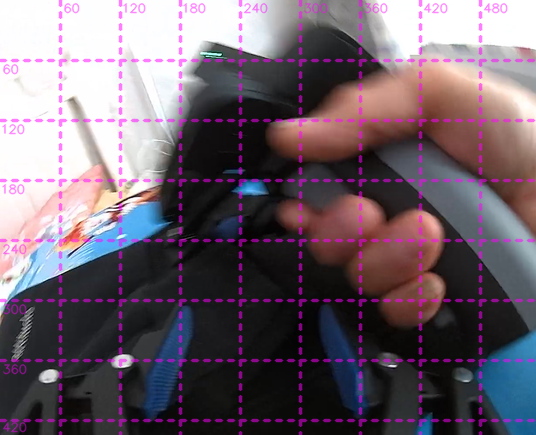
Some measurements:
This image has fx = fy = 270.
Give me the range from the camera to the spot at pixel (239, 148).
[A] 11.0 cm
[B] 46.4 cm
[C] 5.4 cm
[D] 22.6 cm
A
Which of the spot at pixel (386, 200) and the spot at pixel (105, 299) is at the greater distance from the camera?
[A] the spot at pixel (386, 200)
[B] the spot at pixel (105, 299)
B
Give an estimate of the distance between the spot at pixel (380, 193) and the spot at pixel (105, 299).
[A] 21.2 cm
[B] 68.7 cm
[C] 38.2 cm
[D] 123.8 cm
A
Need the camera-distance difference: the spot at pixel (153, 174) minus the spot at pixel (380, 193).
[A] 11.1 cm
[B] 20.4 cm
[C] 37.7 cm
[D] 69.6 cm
D
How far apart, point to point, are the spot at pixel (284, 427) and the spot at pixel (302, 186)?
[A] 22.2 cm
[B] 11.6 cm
B
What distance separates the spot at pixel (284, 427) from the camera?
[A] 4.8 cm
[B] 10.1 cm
B
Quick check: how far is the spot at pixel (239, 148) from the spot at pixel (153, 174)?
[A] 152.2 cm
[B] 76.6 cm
B
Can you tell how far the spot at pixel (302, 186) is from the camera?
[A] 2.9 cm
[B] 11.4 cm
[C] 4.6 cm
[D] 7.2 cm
B
